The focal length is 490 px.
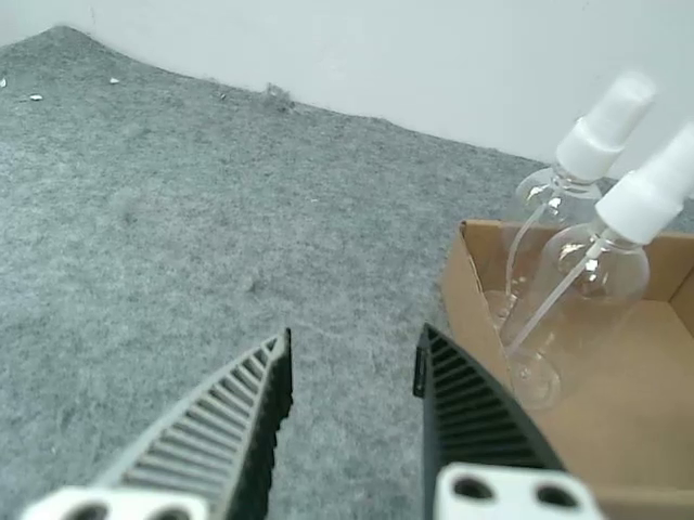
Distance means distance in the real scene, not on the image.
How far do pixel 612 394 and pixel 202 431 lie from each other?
0.807 feet

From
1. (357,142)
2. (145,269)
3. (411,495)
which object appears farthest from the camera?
(357,142)

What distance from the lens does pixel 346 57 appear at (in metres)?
0.45

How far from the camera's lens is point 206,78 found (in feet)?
1.62

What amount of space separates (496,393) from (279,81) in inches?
17.24

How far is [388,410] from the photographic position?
0.795ft

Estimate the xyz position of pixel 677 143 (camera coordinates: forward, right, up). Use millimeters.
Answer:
(167, 113, 41)

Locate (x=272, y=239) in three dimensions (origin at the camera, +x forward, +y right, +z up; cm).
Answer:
(32.7, -4.9, 1.6)

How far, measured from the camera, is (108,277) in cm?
28.7

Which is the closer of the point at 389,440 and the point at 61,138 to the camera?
the point at 389,440

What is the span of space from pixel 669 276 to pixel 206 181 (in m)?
0.32

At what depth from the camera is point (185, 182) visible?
36.4cm

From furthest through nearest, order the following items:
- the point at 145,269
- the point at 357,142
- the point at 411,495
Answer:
the point at 357,142 > the point at 145,269 > the point at 411,495

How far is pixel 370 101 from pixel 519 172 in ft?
0.50

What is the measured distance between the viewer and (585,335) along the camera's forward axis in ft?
0.72

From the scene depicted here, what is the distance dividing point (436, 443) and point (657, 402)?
0.23m

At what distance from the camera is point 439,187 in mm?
397

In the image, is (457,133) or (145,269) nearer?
(145,269)

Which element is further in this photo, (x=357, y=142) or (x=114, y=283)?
(x=357, y=142)

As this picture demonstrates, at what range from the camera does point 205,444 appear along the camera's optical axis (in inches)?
3.42

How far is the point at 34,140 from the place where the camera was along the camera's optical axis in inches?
15.03

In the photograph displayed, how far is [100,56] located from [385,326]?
415 millimetres

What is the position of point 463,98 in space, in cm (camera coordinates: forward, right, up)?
(43.8, 10.5, 14.7)
